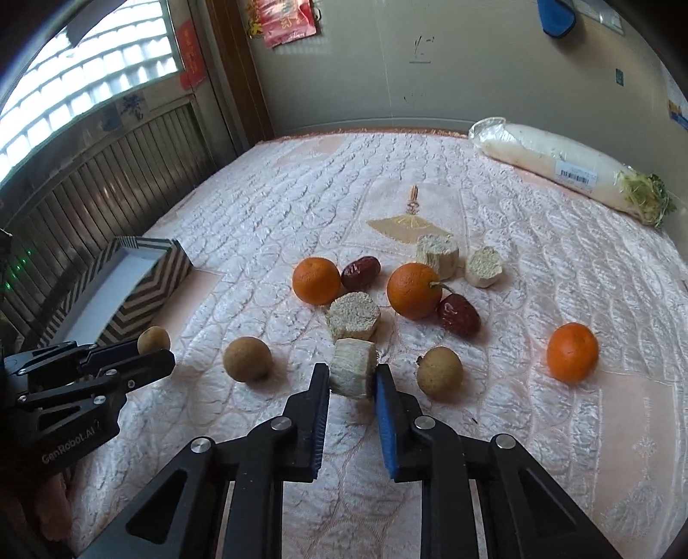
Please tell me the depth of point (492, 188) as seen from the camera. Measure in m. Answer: 0.247 m
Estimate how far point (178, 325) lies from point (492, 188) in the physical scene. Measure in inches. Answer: 13.6 in
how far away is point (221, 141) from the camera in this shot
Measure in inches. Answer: 22.4 in
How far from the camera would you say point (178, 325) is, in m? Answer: 0.189 m
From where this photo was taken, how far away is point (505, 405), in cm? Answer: 11.3 cm
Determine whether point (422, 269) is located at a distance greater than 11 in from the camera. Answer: no
